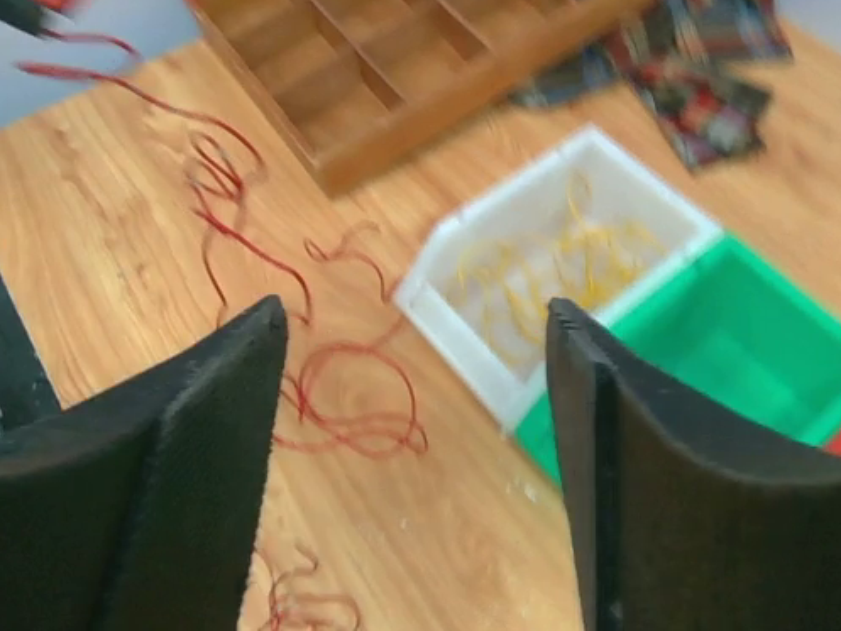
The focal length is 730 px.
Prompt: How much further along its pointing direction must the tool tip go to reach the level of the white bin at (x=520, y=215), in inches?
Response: 10

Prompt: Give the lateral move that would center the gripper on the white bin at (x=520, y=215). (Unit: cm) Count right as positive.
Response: +6

